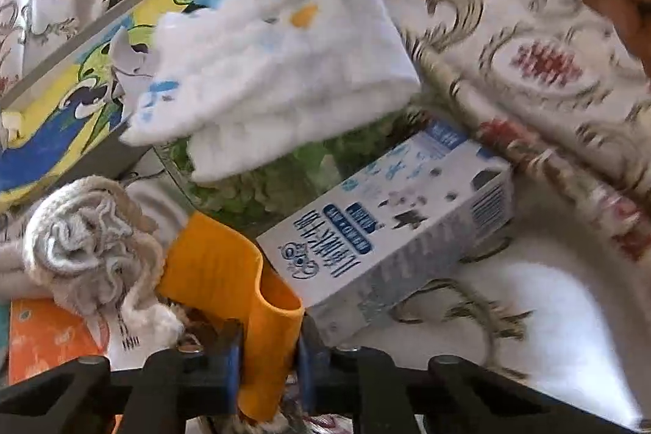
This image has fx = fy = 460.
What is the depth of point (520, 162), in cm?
18.1
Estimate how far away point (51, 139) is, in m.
0.412
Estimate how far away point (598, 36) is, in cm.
24.0
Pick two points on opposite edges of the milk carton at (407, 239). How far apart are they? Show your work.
Physical size ≈ 6.1 cm
Endpoints: (361, 170), (433, 278)
Size in the image = sqrt((433 - 361)^2 + (278 - 170)^2) = 130 px
